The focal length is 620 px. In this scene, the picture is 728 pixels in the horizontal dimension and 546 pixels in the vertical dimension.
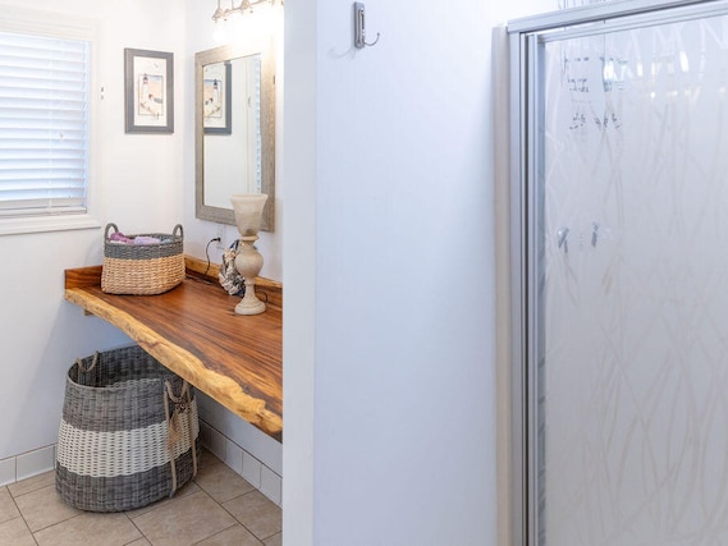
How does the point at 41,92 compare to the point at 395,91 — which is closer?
the point at 395,91

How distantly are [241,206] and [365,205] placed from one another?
3.31 ft

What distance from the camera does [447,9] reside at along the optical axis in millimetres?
1290

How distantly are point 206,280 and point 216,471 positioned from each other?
2.68 feet

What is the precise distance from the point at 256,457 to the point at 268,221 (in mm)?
964

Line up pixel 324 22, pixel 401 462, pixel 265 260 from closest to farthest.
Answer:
pixel 324 22
pixel 401 462
pixel 265 260

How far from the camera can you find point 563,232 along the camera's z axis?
1.44 metres

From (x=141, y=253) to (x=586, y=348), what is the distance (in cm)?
175

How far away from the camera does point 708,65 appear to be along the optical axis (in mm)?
1196

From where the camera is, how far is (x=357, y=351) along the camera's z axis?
3.87ft

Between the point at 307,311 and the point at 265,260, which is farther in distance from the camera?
the point at 265,260

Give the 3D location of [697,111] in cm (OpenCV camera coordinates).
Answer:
(66, -32, 122)

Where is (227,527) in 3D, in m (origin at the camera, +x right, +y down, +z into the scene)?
(-0.50, 0.93, 2.26)

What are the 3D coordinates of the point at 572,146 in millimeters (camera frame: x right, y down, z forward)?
(476, -289, 1407)

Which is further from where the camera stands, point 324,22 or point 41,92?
point 41,92

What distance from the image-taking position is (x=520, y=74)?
4.61 feet

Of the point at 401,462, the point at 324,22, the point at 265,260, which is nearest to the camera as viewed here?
the point at 324,22

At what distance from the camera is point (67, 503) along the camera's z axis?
7.73 ft

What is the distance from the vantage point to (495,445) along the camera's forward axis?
153 centimetres

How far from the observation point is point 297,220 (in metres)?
1.12

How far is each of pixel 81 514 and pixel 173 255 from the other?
3.42 feet

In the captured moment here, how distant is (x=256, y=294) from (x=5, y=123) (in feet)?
3.88

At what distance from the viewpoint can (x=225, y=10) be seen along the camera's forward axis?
2388mm
